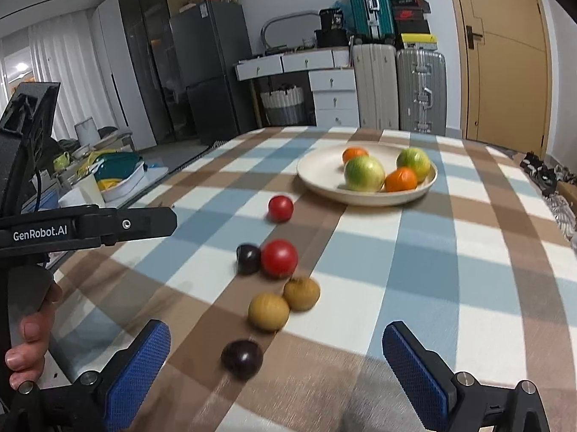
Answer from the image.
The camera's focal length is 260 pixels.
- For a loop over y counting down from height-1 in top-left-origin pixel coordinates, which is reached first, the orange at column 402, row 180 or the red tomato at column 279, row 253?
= the red tomato
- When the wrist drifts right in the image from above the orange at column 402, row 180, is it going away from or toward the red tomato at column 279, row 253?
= away from
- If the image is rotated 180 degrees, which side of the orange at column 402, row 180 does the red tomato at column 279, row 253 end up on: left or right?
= right
